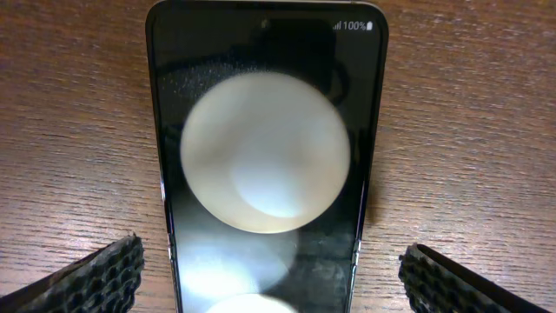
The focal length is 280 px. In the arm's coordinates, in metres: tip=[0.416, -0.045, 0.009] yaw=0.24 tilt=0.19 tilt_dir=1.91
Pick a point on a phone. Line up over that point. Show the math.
Phone: pixel (317, 42)
Spot straight below the gripper: (276, 239)
Error right in the picture ≈ 0.013 m
Error up in the picture ≈ 0.068 m
Picture right, in the arm's axes = (cos(yaw), sin(yaw)) = (cos(0.24), sin(0.24)) = (0.971, 0.238)
Picture up, in the arm's axes = (-sin(yaw), cos(yaw)) = (-0.238, 0.971)
Move = error right × picture right + error up × picture up = 0.013 × (0.971, 0.238) + 0.068 × (-0.238, 0.971) = (-0.004, 0.069) m
Goal = tip + move = (0.416, -0.045) + (-0.004, 0.069) = (0.412, 0.024) m
Distance to move = √((-0.004)² + 0.069²) = 0.069 m
Already lined up (within 0.02 m)? 0.069 ≥ 0.02, so no
